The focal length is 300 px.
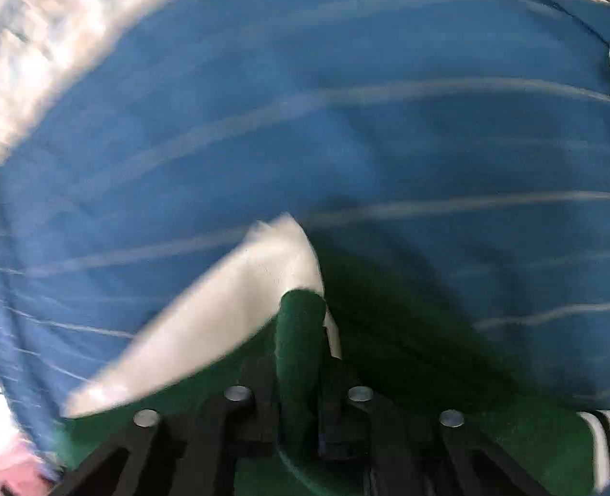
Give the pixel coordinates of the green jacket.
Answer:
(298, 342)

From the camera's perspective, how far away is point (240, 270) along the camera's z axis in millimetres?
111

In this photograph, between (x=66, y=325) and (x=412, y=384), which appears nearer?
(x=412, y=384)

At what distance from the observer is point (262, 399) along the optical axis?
0.237 ft

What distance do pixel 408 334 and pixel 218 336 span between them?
0.077 meters

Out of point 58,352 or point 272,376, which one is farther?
point 58,352

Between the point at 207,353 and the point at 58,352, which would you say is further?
the point at 58,352

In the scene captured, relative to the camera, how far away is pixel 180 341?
12.4cm

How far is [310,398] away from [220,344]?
56mm

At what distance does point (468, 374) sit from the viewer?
0.329 ft

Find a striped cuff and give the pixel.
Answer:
[609,443]

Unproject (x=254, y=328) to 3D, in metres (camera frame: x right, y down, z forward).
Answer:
(-0.020, 0.032, 0.114)

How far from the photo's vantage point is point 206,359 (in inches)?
4.75

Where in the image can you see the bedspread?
[351,125]

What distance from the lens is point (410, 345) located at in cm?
10.4

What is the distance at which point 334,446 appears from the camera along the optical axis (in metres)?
0.060

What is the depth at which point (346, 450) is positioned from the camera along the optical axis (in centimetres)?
6.0

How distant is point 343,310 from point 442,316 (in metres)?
0.039

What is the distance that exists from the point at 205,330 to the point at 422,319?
0.089m

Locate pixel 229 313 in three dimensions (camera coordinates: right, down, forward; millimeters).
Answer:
(-31, 26, 115)
